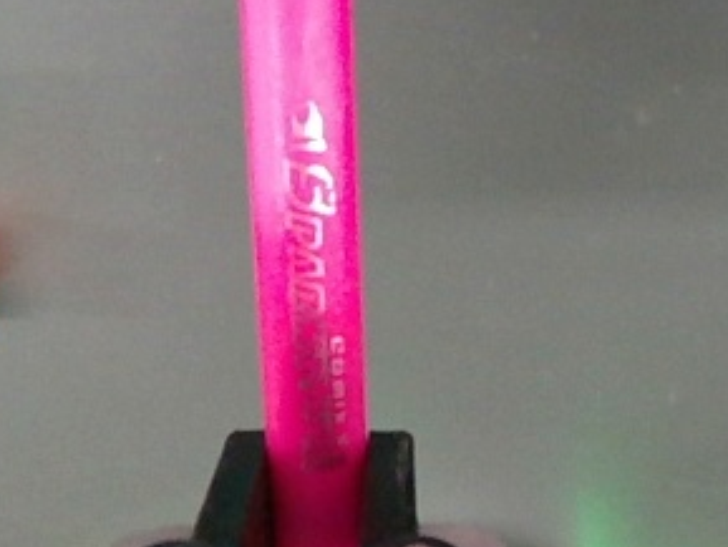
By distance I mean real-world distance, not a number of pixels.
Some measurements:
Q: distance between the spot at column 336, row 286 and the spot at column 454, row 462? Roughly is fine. 44 centimeters or so.
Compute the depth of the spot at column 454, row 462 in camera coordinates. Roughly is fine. Looks like 56 centimeters.
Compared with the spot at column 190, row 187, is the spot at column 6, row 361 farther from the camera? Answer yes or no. yes
